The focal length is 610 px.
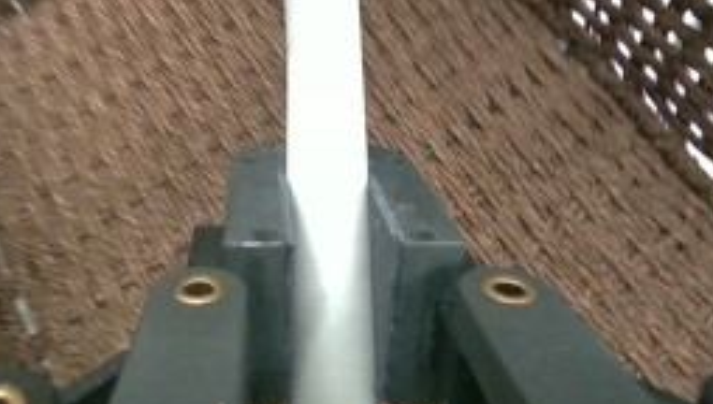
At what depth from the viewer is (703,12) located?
0.661ft

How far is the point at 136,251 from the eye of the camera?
0.757 feet

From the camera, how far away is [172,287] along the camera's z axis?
0.232 feet

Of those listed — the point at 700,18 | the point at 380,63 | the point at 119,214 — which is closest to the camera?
the point at 700,18

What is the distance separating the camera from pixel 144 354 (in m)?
0.060

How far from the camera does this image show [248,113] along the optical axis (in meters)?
0.250

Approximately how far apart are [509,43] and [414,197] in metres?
0.192

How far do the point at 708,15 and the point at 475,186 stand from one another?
0.301 ft

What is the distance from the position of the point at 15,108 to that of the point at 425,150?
7.09 inches

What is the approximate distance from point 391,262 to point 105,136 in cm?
20.1

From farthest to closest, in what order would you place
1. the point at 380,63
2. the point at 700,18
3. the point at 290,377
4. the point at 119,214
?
the point at 380,63, the point at 119,214, the point at 700,18, the point at 290,377

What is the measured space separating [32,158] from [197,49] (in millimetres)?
86

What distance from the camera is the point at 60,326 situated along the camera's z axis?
0.727 feet

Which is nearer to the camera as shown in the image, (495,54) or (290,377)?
(290,377)

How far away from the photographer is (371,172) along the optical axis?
100 millimetres

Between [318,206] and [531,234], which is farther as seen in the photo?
[531,234]

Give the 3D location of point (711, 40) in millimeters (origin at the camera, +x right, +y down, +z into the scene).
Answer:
(111, -52, 206)

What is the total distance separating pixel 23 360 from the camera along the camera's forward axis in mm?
212

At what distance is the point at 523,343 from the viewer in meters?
0.066

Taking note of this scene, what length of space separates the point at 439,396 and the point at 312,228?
0.096 ft

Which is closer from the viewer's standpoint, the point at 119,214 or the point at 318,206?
the point at 318,206

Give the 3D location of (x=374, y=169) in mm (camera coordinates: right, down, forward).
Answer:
(3, -5, 102)

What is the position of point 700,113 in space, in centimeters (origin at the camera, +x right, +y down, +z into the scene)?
(11.8, -3.2, 22.9)
